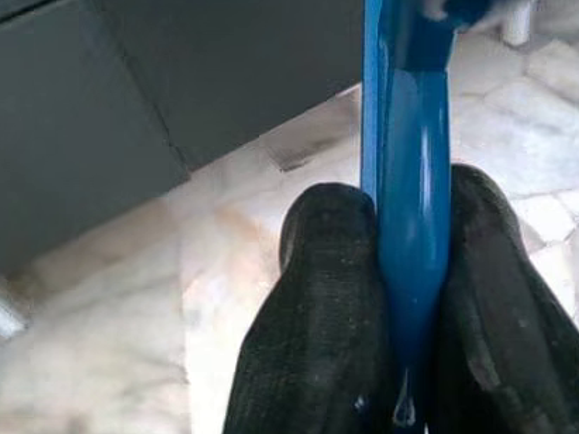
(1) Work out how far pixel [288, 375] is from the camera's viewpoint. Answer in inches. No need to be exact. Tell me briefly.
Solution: From the viewpoint of this photo, pixel [288, 375] is 2 inches away.
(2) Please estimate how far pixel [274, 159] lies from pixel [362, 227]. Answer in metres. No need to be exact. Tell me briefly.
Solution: The Euclidean distance from pixel [274, 159] to pixel [362, 227] measures 1.07 metres.
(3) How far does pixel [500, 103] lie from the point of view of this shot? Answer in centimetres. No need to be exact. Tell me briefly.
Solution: The depth of pixel [500, 103] is 108 centimetres.
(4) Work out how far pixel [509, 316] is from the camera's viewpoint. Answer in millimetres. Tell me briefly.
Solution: Pixel [509, 316] is at a depth of 60 millimetres.
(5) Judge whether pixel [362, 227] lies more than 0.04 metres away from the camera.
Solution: Yes
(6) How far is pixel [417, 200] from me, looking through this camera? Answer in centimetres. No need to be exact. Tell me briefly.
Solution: Looking through the camera, pixel [417, 200] is about 7 centimetres away.
